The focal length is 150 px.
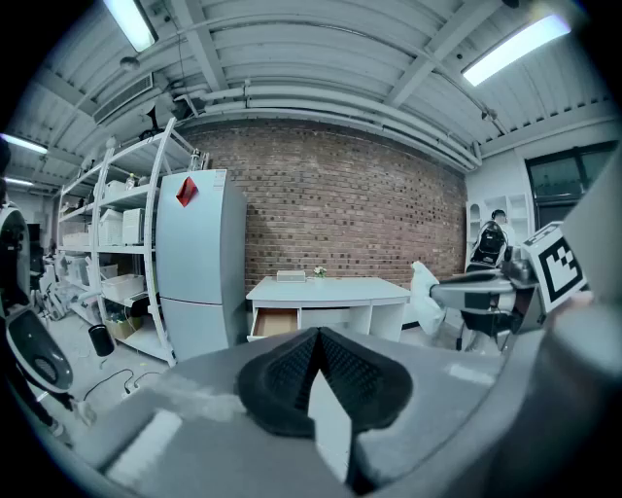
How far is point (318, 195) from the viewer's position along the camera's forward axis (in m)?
1.42

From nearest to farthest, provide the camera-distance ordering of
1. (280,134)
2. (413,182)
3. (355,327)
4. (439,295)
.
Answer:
(439,295) < (355,327) < (280,134) < (413,182)

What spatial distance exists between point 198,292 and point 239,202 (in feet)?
2.40

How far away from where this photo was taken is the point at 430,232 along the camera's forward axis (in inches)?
65.50

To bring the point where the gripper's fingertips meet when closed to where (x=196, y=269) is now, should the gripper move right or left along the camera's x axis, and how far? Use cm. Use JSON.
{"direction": "left", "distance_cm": 72.9}

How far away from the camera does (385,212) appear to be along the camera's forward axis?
1539 millimetres

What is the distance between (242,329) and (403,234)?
6.532 ft

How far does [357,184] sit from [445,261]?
1.73m

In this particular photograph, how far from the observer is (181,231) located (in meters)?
0.71

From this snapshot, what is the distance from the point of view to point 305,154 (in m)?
1.37

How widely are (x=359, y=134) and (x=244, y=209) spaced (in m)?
1.57

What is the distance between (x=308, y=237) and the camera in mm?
1439

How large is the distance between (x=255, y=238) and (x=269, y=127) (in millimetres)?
1252

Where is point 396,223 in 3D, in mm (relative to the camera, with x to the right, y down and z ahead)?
(939, -354, 1568)

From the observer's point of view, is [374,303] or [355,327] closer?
[374,303]

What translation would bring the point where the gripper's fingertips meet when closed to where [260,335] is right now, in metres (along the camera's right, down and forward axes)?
(-0.368, 0.485, 0.751)

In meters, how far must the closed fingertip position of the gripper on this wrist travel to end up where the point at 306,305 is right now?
0.82

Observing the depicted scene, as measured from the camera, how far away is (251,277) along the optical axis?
137.9cm

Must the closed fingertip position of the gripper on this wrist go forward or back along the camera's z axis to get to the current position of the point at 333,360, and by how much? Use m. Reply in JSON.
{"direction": "back", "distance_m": 0.026}

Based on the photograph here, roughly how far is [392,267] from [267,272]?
1382mm

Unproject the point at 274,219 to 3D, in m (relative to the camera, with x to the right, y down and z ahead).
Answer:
(-0.400, -0.334, 1.378)

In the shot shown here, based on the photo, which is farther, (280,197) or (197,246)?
(280,197)

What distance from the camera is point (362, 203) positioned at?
4.898ft

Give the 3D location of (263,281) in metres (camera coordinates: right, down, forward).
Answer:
(-0.439, 0.239, 1.193)

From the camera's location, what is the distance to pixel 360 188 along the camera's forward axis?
4.842 ft

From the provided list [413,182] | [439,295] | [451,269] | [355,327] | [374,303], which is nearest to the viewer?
[439,295]

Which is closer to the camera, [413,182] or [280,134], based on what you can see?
[280,134]
